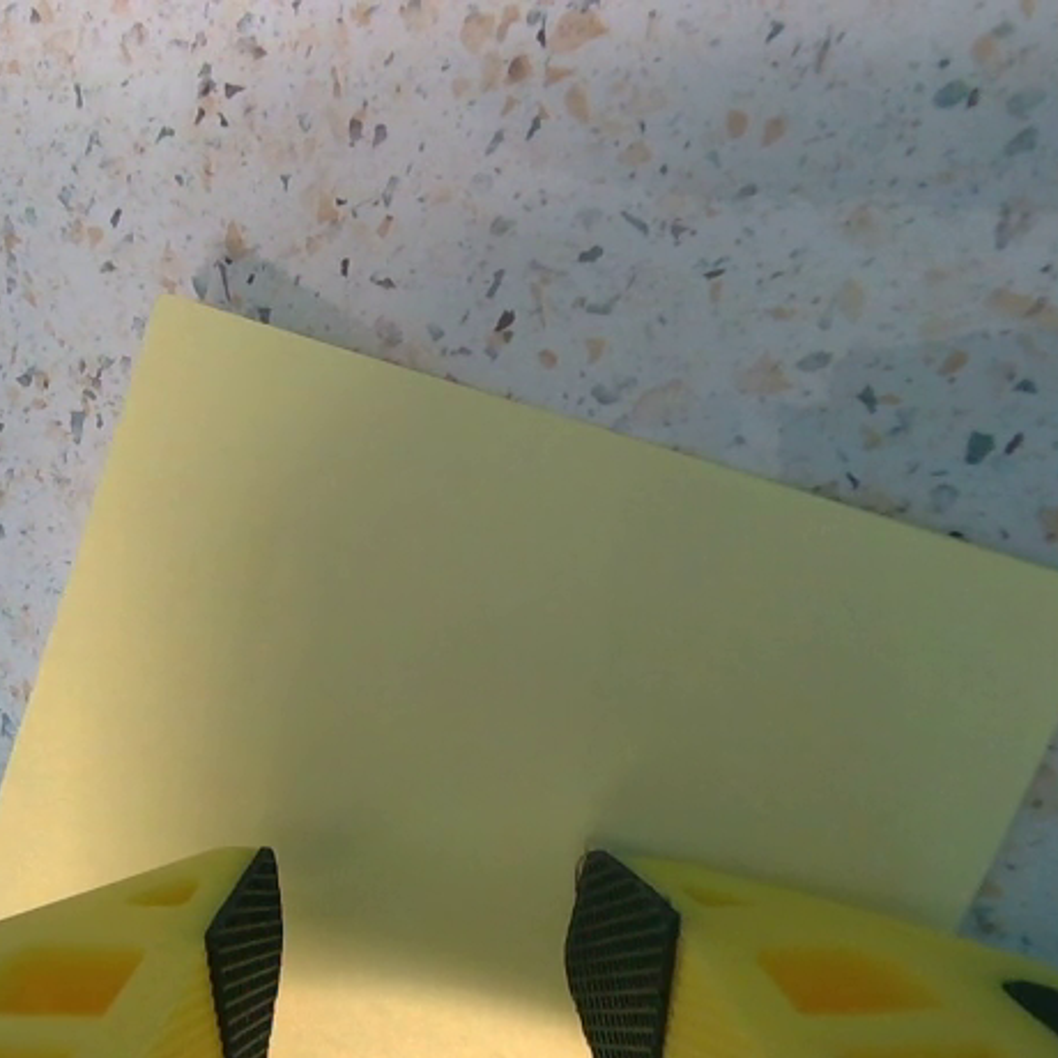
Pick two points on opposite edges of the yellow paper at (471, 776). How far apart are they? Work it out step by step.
Actual size ≈ 10.2 cm
Edges: (48, 645), (945, 924)
Size in the image = sqrt((945 - 48)^2 + (924 - 645)^2) = 939 px
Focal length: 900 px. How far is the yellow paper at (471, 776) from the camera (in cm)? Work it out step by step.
Distance = focal length * actual size / size in the image = 900 * 10.2 / 939 = 9.8 cm
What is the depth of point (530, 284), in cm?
9.0
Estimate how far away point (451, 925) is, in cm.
9.5
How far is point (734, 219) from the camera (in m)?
0.08
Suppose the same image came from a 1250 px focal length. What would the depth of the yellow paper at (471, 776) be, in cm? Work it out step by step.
Distance = focal length * actual size / size in the image = 1250 * 10.2 / 939 = 13.6 cm
